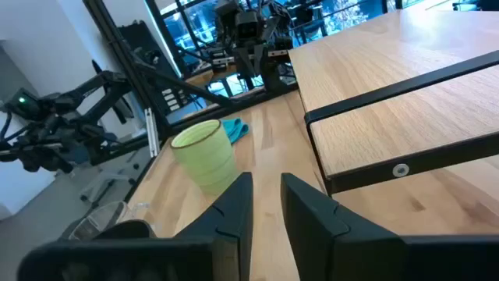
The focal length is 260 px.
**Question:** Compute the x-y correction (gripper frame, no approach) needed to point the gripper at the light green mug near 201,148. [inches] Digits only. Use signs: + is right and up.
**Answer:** -3.1, -3.3

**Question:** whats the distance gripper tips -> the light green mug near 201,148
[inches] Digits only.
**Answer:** 10.6

